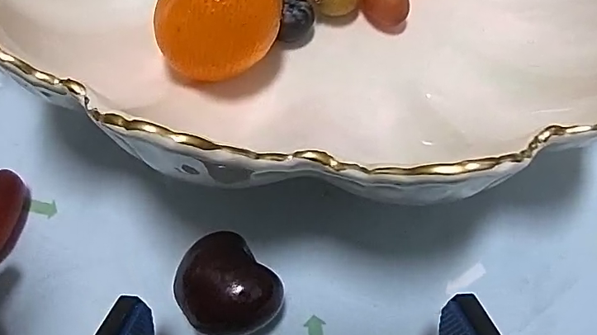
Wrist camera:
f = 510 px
How many centimeters is the dark cherry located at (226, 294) from the camera along each axis? The axes are x forward, y left, z up; give signed x, y, z.
[12.8, 1.8, -3.2]
